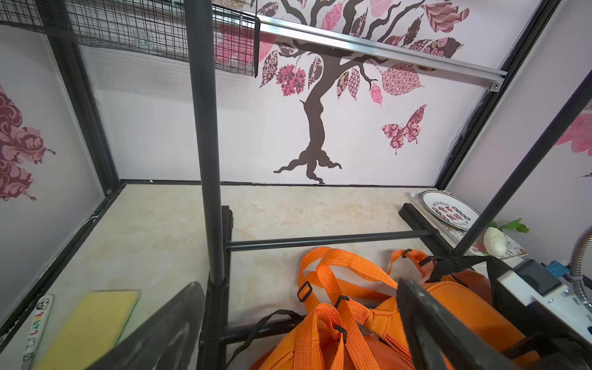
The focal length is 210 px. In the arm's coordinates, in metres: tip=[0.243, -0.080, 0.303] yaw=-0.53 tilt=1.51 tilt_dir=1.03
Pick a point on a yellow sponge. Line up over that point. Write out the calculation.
Yellow sponge: at (92, 320)
Going straight down, the gripper lands: below the picture
Offset right in the picture ≈ -0.257 m
Offset up in the picture ≈ 0.104 m
Picture right, in the arm's axes = (cos(yaw), sin(yaw)) = (cos(-0.53), sin(-0.53)) = (0.863, -0.506)
Picture up, in the arm's axes = (-sin(yaw), cos(yaw)) = (0.506, 0.863)
Move = offset right * picture right + offset up * picture up = -0.257 * (0.863, -0.506) + 0.104 * (0.506, 0.863) = (-0.169, 0.220) m
Target = tip + move = (0.243, -0.080) + (-0.169, 0.220) = (0.074, 0.140) m
Distance to move = sqrt((-0.169)^2 + 0.220^2) = 0.277 m
Already lined up (within 0.02 m)? 0.277 >= 0.02, so no
